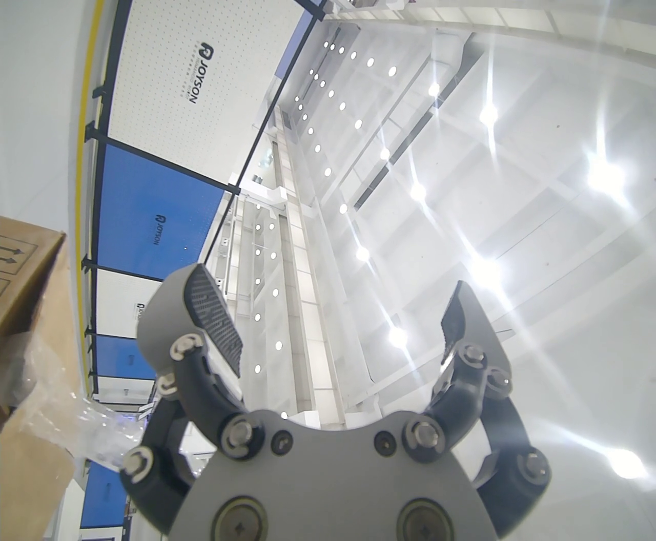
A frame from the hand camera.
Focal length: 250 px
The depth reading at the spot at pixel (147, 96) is 1.65 meters.
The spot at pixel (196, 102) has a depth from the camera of 1.75 meters.
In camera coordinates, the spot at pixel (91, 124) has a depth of 1.69 meters.
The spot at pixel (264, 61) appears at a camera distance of 1.67 meters.
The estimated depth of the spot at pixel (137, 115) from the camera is 1.72 meters.
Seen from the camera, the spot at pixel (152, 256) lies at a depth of 2.64 meters.
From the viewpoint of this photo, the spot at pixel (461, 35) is 6.97 meters away.
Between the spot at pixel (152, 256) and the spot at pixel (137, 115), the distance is 1.46 meters.
